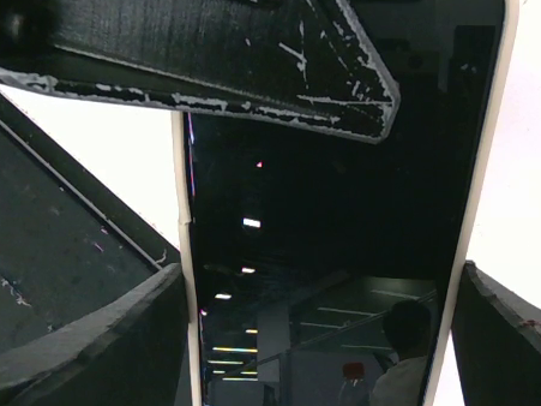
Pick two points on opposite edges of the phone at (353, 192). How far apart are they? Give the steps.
Physical span ≈ 7.3 cm
Opposite edges: (175, 154), (473, 219)
Span in pixels = sqrt((473 - 175)^2 + (219 - 154)^2) = 305 px
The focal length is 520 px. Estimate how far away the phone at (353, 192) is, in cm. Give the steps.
Depth = focal length * physical span / span in pixels = 520 * 7.3 / 305 = 12.4 cm
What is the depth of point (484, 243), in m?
0.261
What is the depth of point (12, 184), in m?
0.311
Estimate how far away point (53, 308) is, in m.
0.291
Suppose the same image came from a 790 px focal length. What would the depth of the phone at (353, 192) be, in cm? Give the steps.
Depth = focal length * physical span / span in pixels = 790 * 7.3 / 305 = 18.9 cm
